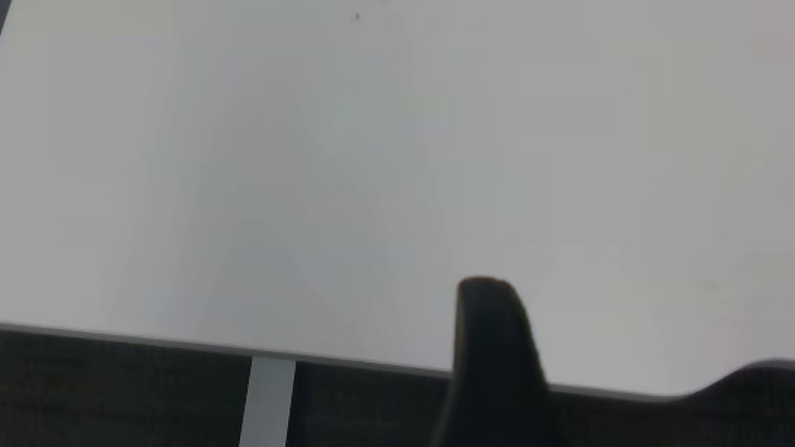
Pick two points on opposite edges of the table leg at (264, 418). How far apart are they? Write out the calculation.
Real size ≈ 6.0 cm
Edges: (244, 416), (287, 421)
Apparent size = √((287 − 244)² + (421 − 416)²) = 43 px
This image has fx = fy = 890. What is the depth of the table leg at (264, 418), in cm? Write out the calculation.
Depth = focal length × real size / apparent size = 890 × 6.0 / 43 = 124.2 cm
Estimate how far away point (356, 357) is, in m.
0.458
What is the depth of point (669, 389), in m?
0.449
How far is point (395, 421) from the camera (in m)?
1.270
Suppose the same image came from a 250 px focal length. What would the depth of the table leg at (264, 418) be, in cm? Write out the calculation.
Depth = focal length × real size / apparent size = 250 × 6.0 / 43 = 34.9 cm
